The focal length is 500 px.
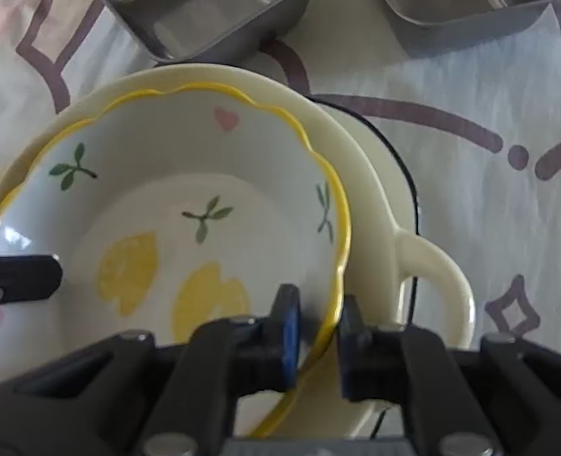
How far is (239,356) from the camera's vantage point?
0.092 m

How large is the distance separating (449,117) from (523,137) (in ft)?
0.140

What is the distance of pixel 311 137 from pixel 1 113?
0.790ft

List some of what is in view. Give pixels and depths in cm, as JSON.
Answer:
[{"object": "scalloped lemon-print bowl", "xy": [178, 216], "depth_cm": 18.9}]

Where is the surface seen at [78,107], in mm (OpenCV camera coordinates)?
(-82, -47, 186)

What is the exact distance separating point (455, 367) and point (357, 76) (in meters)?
0.220

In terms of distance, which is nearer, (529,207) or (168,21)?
(529,207)

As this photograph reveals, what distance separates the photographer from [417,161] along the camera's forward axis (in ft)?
0.811

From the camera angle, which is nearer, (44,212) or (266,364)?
(266,364)

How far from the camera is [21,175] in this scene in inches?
7.50

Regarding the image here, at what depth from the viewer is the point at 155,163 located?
193mm

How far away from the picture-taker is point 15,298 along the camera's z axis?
0.577ft

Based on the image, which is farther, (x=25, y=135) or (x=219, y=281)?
(x=25, y=135)

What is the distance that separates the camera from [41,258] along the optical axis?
17.9 centimetres

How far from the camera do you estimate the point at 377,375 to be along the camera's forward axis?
96 mm

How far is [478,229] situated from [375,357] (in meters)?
0.157

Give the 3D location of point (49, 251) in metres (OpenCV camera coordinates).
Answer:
(-0.095, 0.011, 0.190)

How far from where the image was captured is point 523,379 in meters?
0.070
